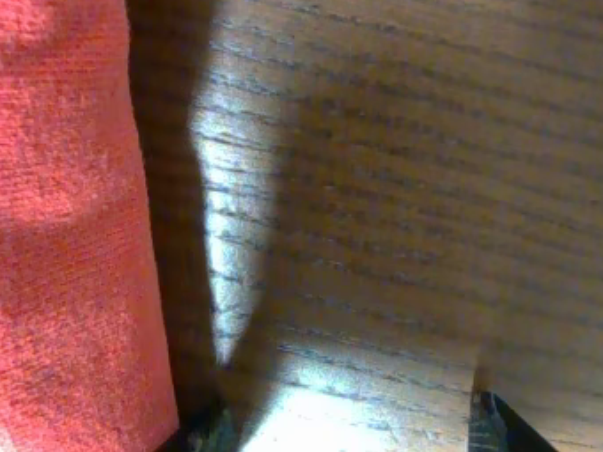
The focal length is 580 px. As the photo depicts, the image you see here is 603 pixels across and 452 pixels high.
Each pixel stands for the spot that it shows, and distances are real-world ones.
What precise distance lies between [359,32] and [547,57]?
25 millimetres

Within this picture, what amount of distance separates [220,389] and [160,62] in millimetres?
51

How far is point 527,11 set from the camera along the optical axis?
73 millimetres

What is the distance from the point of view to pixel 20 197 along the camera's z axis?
0.242 feet

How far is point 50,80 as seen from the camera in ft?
0.232

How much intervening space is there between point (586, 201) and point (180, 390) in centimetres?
7.0

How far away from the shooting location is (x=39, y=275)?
0.077 m

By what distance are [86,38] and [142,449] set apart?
60 mm

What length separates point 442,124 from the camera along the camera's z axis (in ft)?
0.257

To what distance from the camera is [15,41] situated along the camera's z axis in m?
0.068

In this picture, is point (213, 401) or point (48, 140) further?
point (213, 401)

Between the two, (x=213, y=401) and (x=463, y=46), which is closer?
(x=463, y=46)

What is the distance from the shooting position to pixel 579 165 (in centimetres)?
7.8

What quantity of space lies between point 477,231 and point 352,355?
0.028 metres

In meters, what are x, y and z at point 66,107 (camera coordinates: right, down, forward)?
(-0.028, -0.014, 0.072)

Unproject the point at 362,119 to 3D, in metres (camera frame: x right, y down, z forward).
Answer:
(0.009, -0.015, 0.079)

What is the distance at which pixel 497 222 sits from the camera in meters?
0.082

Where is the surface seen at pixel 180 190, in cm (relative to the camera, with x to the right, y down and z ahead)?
(-1.7, -0.5, 8.5)

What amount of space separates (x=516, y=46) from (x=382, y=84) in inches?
0.72

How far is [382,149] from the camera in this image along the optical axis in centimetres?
8.0
